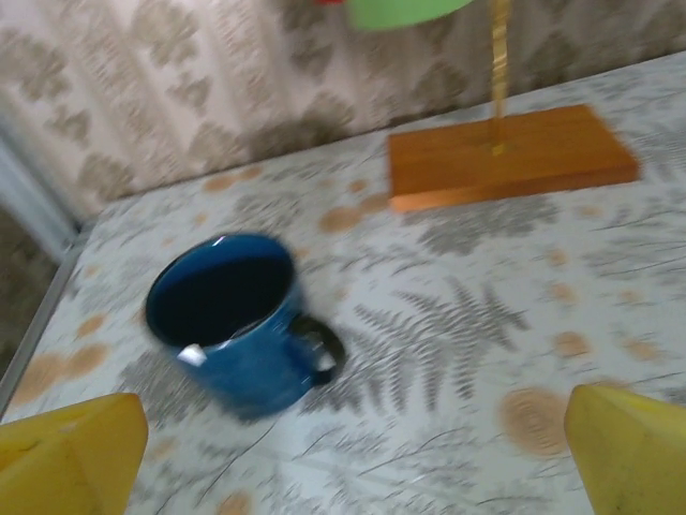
How far is the surface at (299, 290) from where the picture was taken?
Answer: 9.1 inches
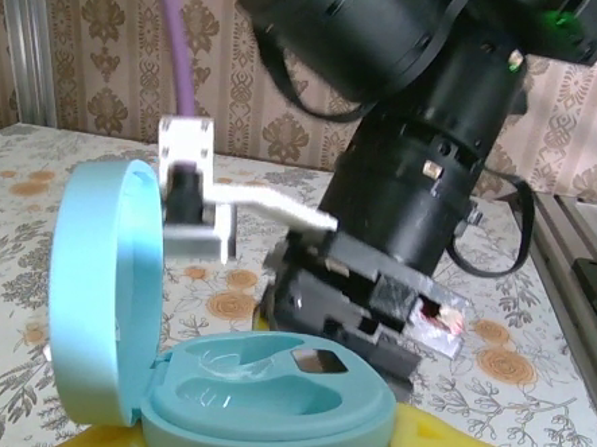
How far is the surface at (192, 41) from where the picture was taken?
Answer: 28.9 inches
